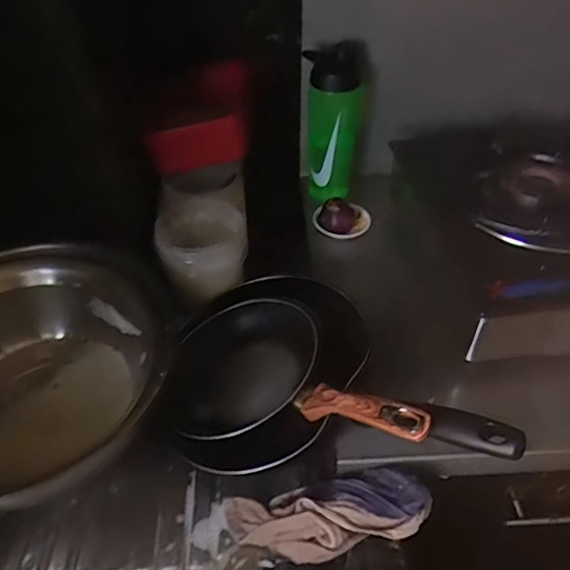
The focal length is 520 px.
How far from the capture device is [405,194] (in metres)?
0.739

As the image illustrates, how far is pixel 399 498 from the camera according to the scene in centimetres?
51.5

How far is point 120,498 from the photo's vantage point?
1.880ft

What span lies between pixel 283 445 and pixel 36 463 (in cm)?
29.5

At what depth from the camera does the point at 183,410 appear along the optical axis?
60.8cm

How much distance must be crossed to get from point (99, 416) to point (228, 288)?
0.231 metres

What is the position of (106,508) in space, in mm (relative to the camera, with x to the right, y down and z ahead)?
(-193, 242, 567)

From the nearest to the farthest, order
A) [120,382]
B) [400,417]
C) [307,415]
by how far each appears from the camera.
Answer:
[400,417] → [307,415] → [120,382]

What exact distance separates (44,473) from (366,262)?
0.511 m

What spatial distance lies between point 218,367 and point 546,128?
0.663 metres

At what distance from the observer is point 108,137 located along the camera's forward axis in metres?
0.650

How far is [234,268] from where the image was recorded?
68.8 cm

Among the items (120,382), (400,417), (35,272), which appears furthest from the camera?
(120,382)

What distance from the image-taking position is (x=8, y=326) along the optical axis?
60.3 cm

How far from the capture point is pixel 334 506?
510mm

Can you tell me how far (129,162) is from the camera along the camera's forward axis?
27.30 inches

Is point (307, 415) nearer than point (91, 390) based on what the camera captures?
Yes

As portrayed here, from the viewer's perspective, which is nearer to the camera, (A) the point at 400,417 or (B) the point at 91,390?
(A) the point at 400,417

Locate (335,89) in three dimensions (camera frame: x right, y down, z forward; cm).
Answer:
(7.2, -27.8, 74.5)

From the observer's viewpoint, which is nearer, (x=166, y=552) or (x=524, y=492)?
(x=166, y=552)

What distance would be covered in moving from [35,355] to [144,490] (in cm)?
23.9

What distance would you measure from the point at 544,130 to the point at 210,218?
58.1cm

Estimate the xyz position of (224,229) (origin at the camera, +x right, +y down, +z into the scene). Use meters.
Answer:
(-0.082, -0.076, 0.715)
